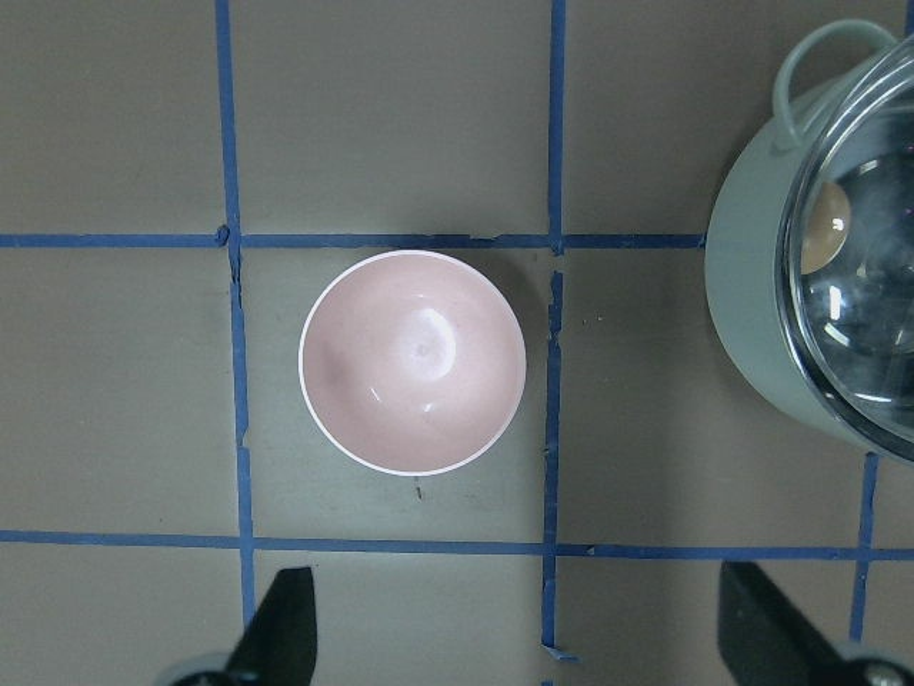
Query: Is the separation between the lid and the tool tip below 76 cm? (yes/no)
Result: yes
